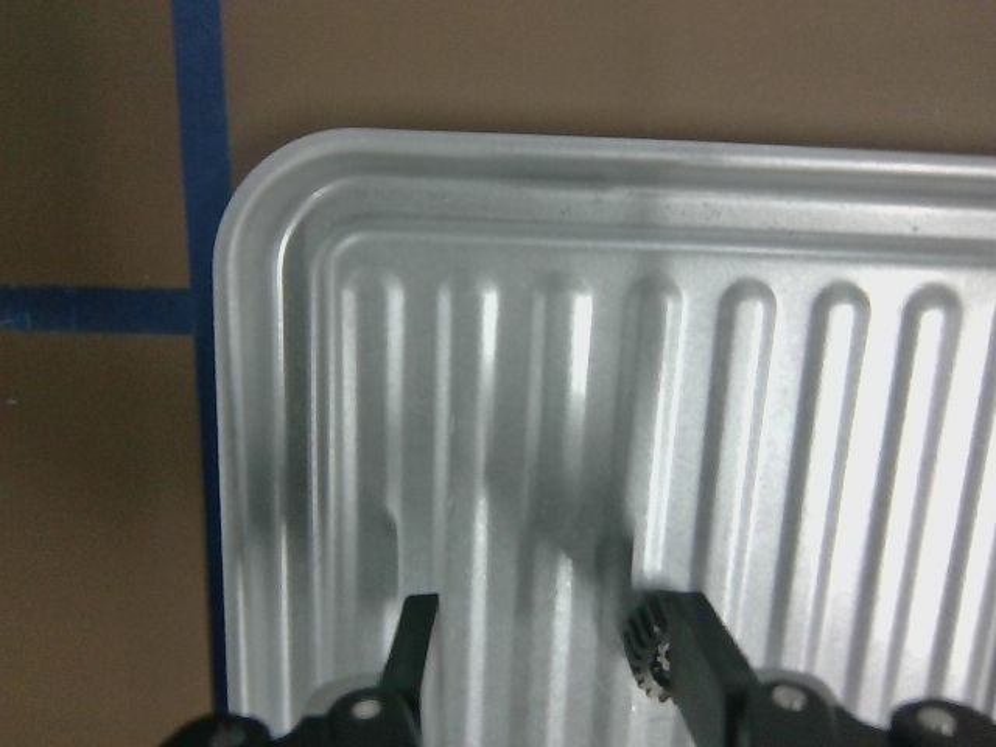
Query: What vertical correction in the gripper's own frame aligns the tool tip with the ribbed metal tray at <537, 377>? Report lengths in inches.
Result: 2.2 up
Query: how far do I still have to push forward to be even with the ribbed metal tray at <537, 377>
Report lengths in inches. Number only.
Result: 0.4
